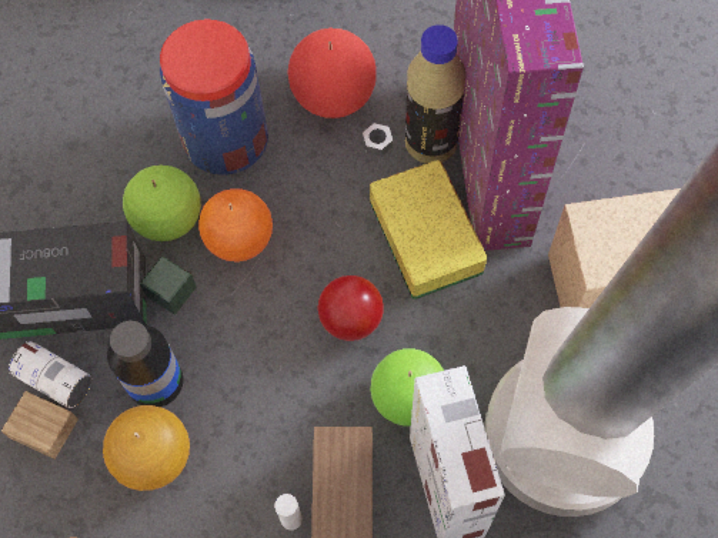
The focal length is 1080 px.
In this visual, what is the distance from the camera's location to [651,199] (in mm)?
892

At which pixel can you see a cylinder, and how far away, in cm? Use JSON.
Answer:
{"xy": [289, 511], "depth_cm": 83.4}

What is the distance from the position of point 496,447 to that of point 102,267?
357 mm

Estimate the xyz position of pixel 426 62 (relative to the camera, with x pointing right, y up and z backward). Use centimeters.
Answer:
(5.6, 17.2, -90.2)

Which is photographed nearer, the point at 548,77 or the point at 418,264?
the point at 548,77

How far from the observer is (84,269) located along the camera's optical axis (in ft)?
2.955

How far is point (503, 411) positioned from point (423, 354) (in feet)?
0.266

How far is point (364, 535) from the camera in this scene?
0.825 m

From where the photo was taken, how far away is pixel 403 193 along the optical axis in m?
0.972

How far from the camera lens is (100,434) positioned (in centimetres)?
92.1

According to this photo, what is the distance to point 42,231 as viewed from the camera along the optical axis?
91.6cm

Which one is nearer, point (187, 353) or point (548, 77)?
point (548, 77)

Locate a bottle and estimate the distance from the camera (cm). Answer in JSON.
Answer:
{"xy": [144, 364], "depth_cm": 85.6}

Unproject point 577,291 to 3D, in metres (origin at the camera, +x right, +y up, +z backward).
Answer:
(0.181, -0.019, -0.889)

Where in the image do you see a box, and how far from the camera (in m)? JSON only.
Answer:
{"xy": [454, 457], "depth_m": 0.743}

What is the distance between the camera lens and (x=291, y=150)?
1.032 metres

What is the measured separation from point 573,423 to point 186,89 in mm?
416

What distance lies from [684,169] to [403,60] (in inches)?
11.52

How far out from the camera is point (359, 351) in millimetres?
947

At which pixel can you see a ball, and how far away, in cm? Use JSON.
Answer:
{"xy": [350, 307], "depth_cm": 90.5}
